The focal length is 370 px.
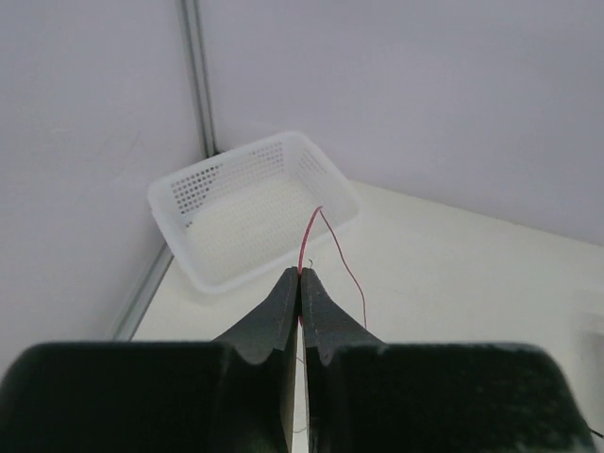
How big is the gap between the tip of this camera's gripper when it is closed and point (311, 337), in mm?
70

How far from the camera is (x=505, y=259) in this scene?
0.80m

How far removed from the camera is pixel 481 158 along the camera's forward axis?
738 millimetres

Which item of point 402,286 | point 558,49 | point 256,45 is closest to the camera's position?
point 558,49

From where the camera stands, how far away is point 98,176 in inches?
20.71

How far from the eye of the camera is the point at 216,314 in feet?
2.20

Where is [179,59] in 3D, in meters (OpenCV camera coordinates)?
(-0.223, -0.310, 0.660)

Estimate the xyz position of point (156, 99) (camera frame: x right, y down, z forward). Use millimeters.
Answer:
(-250, -224, 622)

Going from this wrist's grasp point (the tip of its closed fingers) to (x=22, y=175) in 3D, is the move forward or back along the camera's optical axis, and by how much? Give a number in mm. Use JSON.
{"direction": "forward", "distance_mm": 247}

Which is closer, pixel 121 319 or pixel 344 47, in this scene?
pixel 344 47

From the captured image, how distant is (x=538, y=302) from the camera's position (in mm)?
747

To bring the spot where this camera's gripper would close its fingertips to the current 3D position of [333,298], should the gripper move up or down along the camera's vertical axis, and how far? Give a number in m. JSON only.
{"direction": "down", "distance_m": 0.109}

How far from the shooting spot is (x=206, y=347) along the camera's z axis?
3.4 centimetres

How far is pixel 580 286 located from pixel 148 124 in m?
0.91

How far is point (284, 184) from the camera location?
33.24 inches

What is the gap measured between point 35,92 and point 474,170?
29.36 inches

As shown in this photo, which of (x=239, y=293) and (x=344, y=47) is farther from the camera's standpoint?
(x=239, y=293)

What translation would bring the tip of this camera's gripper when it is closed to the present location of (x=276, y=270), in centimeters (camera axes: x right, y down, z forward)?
(-5.3, 5.7, 57.7)

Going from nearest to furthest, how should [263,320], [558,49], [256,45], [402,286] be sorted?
[263,320] < [558,49] < [256,45] < [402,286]

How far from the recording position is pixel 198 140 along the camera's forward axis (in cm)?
84.6

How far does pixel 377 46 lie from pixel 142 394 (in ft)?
2.21

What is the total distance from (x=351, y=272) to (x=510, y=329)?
1.060 feet

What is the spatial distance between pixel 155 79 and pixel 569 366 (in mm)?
893

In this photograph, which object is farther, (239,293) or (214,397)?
(239,293)

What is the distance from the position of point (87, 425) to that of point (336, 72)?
70.9cm

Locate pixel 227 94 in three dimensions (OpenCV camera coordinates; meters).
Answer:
(-0.159, -0.287, 0.771)

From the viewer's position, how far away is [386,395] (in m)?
0.03
